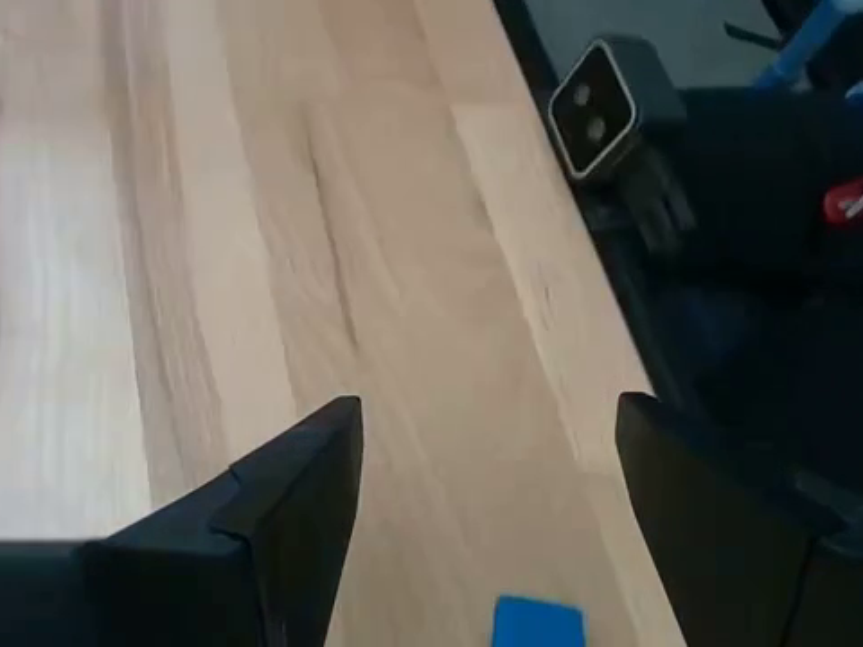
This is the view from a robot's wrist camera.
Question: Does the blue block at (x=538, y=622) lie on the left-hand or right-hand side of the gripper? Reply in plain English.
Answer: To line up with the blue block at (x=538, y=622), the gripper must shift right.

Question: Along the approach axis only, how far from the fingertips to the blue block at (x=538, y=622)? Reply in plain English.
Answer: Projected onto the approach axis, the distance from the fingertips to the blue block at (x=538, y=622) comes to 4.4 centimeters.

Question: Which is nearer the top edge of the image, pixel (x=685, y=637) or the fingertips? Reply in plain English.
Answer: The fingertips are nearer the top of the image than pixel (x=685, y=637).

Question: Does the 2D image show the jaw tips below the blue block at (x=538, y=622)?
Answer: No.

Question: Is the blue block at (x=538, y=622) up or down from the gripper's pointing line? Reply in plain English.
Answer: For pointing at the blue block at (x=538, y=622), the required vertical shift in the end effector's frame is down.

